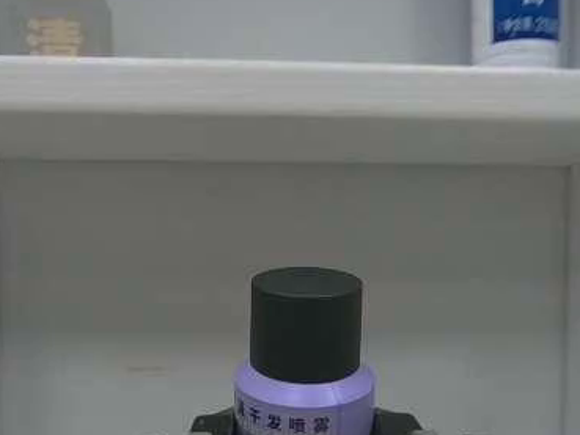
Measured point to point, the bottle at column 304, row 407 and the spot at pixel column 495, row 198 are 6.7 in apart.
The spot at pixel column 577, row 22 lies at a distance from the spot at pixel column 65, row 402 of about 11.5 in.
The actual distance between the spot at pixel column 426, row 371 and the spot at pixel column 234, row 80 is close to 6.7 in.
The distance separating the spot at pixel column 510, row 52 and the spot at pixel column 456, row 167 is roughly 2.4 in.
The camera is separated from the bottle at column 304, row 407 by 7.0 in.
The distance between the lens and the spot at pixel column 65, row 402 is 10.7 in.
